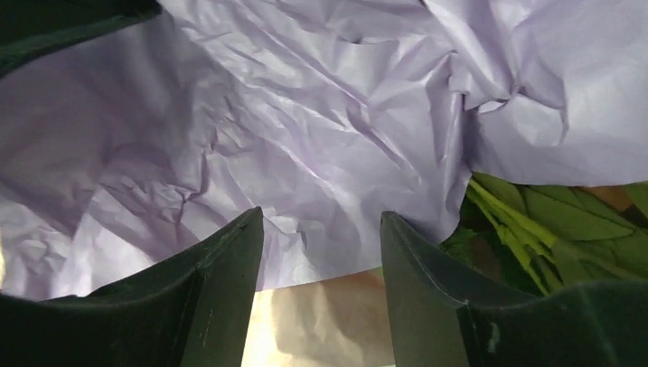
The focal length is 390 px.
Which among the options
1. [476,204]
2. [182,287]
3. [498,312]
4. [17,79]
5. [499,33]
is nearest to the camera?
[498,312]

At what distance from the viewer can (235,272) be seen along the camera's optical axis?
0.109m

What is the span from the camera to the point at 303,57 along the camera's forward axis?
144mm

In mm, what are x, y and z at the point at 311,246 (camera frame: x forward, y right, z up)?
(164, -5, -26)

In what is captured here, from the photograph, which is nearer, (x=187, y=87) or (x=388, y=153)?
(x=388, y=153)

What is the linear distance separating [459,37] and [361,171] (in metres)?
0.061

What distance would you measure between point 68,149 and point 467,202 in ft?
0.589

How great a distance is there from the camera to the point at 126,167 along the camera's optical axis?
19.4 centimetres

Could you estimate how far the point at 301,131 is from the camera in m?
0.157

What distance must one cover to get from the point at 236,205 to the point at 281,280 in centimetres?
4.0

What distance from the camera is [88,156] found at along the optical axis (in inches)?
7.49

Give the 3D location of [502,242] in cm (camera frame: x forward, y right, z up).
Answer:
(13.7, 6.3, -2.1)

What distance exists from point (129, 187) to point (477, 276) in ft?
0.558

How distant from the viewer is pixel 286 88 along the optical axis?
0.151m

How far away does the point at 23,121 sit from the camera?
0.178m

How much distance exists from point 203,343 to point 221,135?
4.41 inches

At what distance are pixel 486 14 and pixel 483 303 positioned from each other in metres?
0.078

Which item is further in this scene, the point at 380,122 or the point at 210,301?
the point at 380,122

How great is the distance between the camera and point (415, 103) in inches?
4.89

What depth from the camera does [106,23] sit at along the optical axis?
0.559ft

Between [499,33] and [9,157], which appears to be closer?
[499,33]

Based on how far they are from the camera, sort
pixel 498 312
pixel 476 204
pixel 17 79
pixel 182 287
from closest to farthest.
1. pixel 498 312
2. pixel 182 287
3. pixel 476 204
4. pixel 17 79

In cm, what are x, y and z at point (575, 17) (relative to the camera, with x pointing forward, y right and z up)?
(8.8, 5.9, 3.9)
